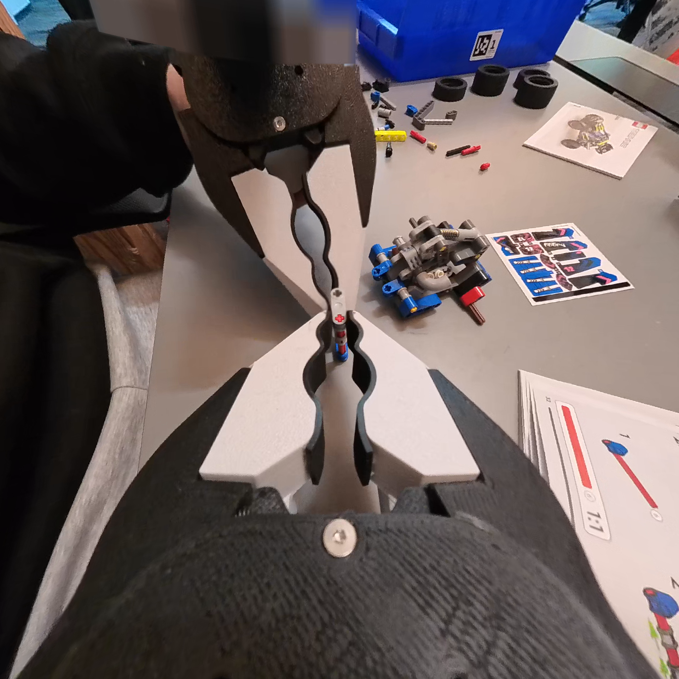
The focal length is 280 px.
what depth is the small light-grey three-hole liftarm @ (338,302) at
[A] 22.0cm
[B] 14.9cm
B
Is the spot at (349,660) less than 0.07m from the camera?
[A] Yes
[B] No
A
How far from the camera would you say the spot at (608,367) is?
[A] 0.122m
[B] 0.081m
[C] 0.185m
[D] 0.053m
C
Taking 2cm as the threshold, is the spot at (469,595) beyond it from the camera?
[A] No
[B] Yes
B
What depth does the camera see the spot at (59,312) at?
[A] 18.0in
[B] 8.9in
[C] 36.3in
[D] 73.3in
B
